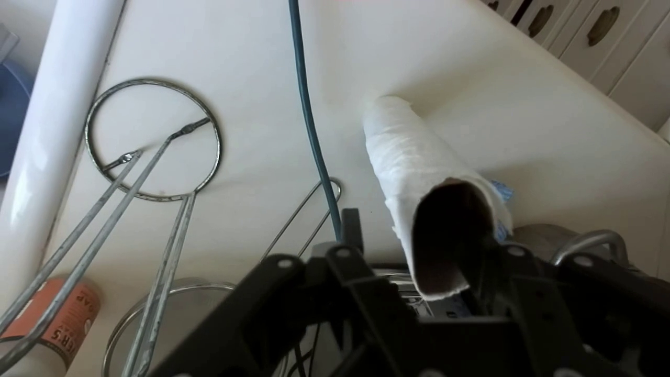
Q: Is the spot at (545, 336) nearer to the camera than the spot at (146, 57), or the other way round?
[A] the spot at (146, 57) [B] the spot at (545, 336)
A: B
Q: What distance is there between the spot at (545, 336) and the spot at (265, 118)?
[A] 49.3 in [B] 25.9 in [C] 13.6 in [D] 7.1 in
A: C
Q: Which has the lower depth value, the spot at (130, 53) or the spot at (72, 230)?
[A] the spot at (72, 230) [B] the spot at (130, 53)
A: B
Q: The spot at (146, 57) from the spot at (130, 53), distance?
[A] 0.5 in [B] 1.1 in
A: A
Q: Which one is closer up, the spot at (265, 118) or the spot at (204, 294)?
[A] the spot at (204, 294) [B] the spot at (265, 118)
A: B
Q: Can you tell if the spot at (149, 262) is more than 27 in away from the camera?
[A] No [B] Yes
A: A
